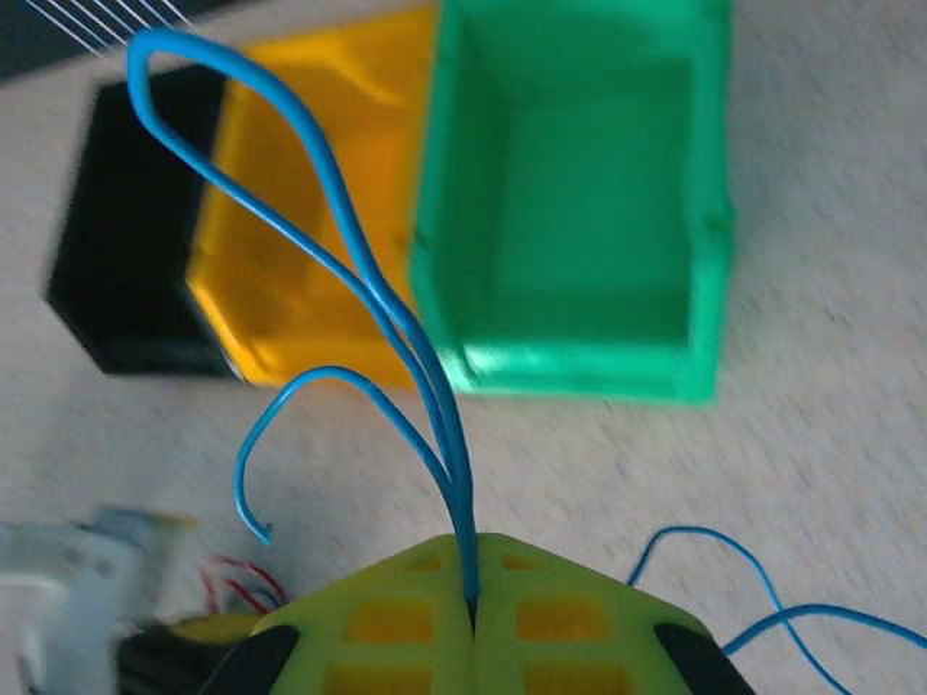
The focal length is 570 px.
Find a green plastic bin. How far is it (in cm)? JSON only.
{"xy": [571, 252], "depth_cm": 29.2}
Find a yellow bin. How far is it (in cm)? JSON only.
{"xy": [281, 314], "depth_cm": 32.8}
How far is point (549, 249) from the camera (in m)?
0.297
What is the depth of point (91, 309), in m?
0.346
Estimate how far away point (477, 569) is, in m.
0.074
